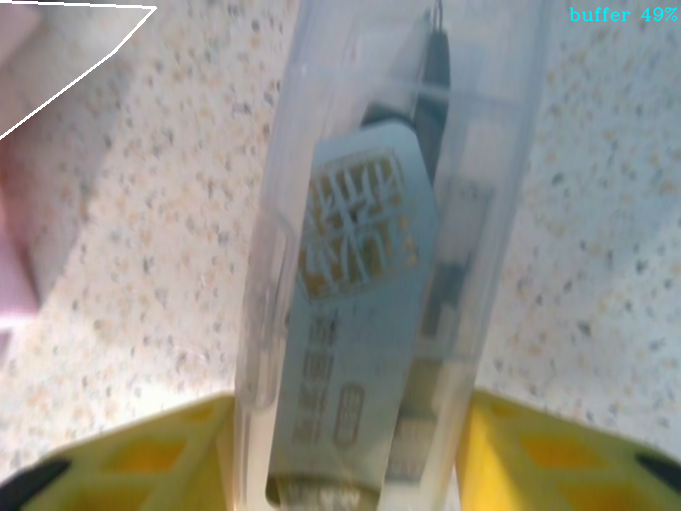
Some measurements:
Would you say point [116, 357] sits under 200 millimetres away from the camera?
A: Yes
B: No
A
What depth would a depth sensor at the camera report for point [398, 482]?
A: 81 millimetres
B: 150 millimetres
A
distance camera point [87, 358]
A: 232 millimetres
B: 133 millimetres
B
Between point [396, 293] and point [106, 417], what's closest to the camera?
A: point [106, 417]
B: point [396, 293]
B
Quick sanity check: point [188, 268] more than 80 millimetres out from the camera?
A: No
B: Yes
B
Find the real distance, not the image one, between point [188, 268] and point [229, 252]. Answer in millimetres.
14 millimetres.
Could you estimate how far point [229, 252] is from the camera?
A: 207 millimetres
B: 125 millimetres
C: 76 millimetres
B
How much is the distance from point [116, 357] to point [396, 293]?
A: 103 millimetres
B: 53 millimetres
A
